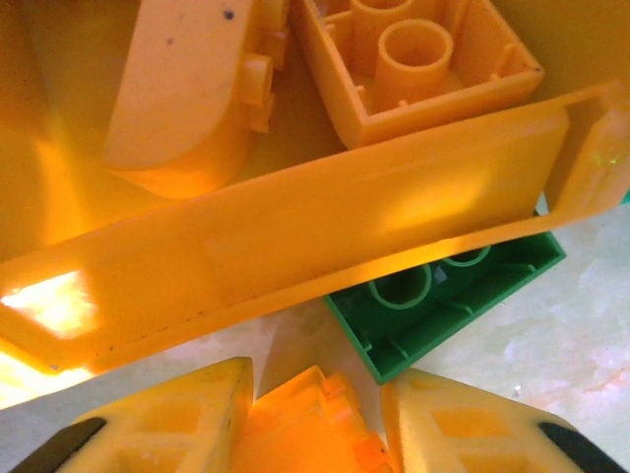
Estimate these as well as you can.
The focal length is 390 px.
- farther item, the orange lego at (303, 432) vs the surface at (284, 118): The surface at (284, 118)
- farther item, the table at (590, 330) vs the surface at (384, 224): The table at (590, 330)
- farther item, the surface at (593, 15) vs the surface at (278, 50): The surface at (278, 50)
- depth reading for the surface at (459, 374): 101 mm
- depth to the surface at (358, 384): 100 mm
- distance from the table at (590, 330) to the orange lego at (303, 432): 83 mm
